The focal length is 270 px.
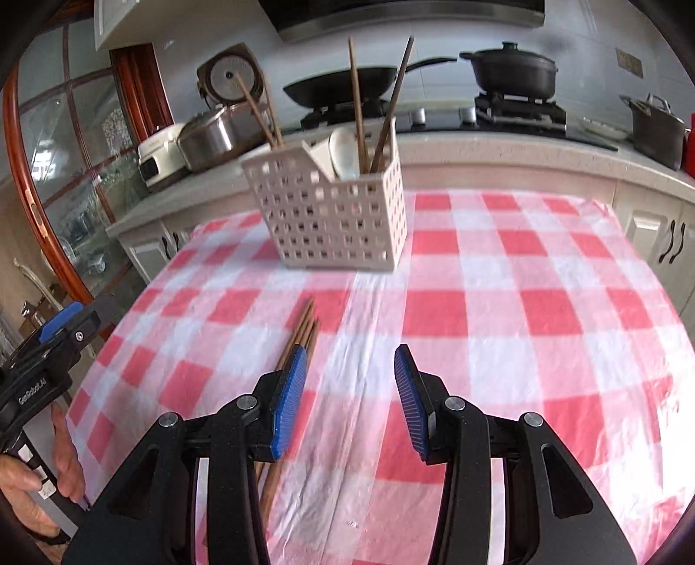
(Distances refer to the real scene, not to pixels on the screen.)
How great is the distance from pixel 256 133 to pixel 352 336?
819mm

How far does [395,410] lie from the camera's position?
0.171 m

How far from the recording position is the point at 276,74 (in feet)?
2.542

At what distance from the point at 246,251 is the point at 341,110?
0.435 m

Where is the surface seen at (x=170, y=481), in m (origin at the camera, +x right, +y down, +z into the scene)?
(-0.044, 0.048, 0.042)

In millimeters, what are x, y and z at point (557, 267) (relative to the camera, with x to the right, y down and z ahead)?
(230, -21, 230)

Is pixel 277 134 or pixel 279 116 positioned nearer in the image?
pixel 277 134

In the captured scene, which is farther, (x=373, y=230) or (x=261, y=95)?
(x=261, y=95)

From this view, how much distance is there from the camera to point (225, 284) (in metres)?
0.341

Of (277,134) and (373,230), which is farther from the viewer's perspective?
(277,134)

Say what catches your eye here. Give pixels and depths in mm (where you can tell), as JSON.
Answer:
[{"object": "white perforated utensil basket", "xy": [335, 217], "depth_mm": 255}, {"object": "pot", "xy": [513, 70]}, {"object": "red-and-white checked tablecloth", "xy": [500, 313], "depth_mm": 210}, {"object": "white spoon", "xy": [341, 152], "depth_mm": 267}]

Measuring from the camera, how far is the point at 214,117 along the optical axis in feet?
1.967

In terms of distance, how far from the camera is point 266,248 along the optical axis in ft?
1.283

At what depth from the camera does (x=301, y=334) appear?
239 millimetres

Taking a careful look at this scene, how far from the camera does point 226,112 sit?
62.3 cm

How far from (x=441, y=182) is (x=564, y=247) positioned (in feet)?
0.768

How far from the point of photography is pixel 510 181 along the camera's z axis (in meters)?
0.372

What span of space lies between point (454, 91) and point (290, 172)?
86.2cm
